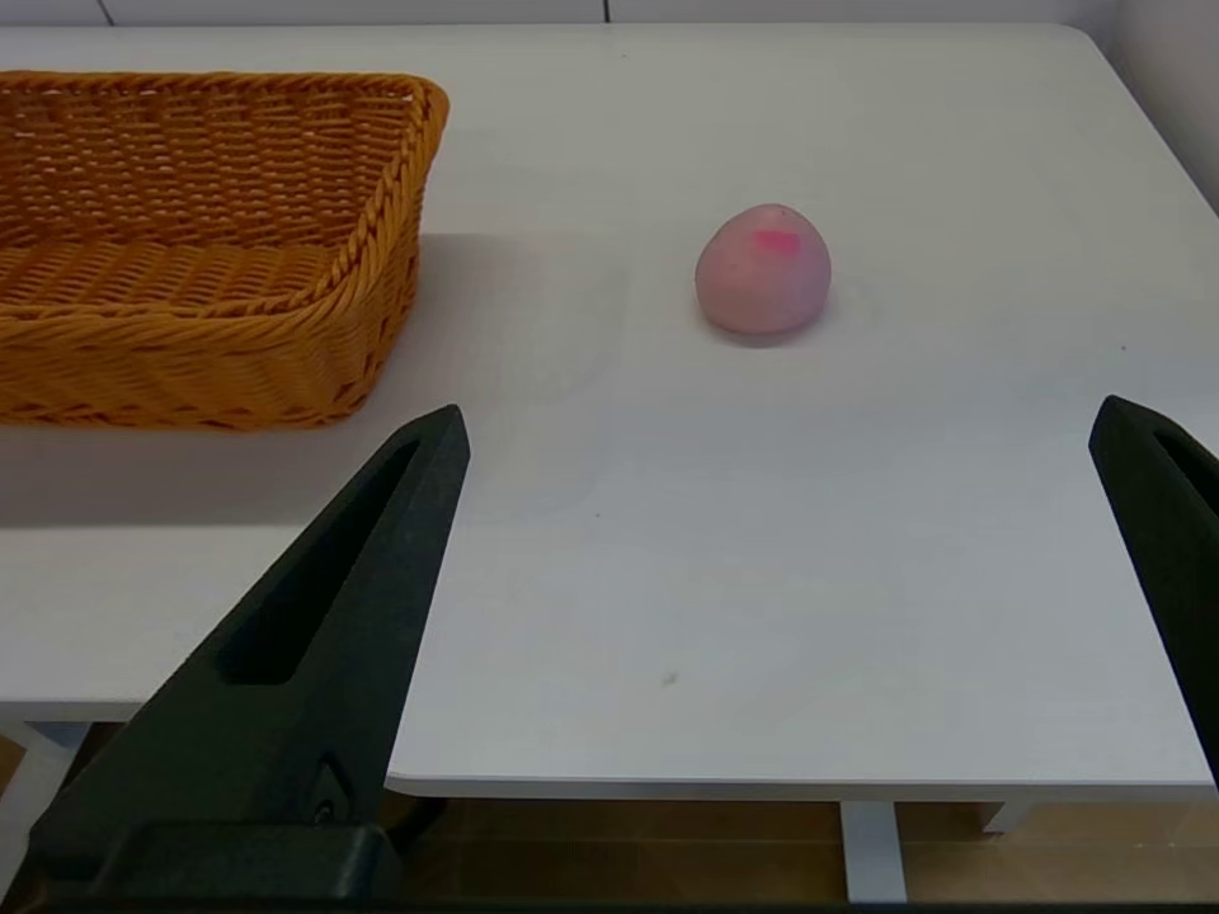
[request] Looking at the picture, what's the actual width of the peach, in mm? Answer in a sentence.
[reply] I'd put it at 62 mm.
[request] Which is farther out, the basket or the peach? Tell me briefly.
[reply] The basket, by depth.
